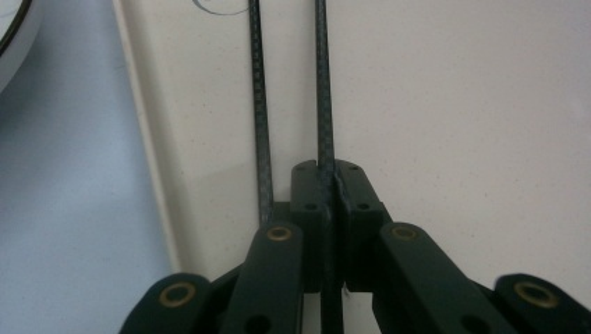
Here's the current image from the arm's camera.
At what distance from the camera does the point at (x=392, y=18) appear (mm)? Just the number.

157

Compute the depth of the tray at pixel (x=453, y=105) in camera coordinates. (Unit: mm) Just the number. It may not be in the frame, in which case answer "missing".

148

